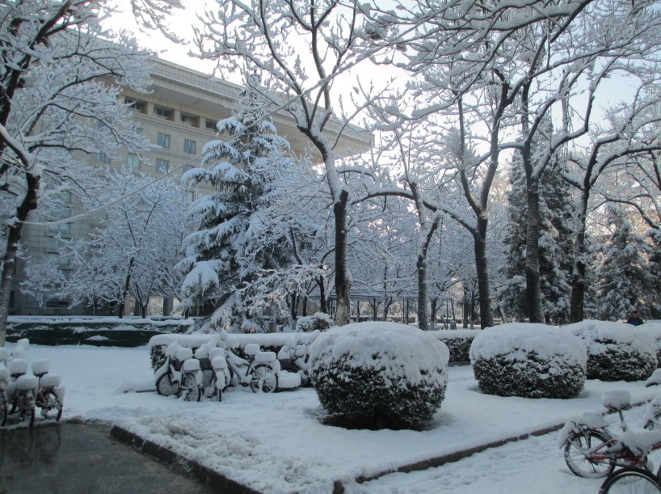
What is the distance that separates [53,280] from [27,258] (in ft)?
8.99

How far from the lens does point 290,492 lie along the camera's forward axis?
3914 mm

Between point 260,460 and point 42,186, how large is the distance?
13.8 m

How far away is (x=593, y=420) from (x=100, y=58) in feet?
53.7

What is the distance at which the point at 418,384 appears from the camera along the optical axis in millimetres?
6012

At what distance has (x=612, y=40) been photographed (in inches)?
297

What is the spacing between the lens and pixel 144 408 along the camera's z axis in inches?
297

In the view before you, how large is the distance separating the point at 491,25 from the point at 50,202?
1892cm

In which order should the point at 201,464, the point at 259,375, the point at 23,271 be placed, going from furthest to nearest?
the point at 23,271 → the point at 259,375 → the point at 201,464

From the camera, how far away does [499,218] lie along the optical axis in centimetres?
3181

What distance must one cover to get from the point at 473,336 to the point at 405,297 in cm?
1264

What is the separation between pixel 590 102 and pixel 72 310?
4659 cm

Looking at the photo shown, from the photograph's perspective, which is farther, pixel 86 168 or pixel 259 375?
pixel 86 168

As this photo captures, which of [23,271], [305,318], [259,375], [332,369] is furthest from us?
[23,271]

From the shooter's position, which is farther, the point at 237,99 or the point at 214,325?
the point at 214,325

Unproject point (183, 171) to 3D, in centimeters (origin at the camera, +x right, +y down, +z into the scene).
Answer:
(-1601, -816, 5075)

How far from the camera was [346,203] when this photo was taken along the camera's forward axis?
48.5 ft

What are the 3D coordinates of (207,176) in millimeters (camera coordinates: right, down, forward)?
(-6235, -3557, 23656)

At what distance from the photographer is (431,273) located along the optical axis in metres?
28.2

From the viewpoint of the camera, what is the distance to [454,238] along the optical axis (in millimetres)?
29062

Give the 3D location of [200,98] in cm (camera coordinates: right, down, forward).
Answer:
(-1460, -1673, 5262)

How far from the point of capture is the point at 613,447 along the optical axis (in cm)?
401
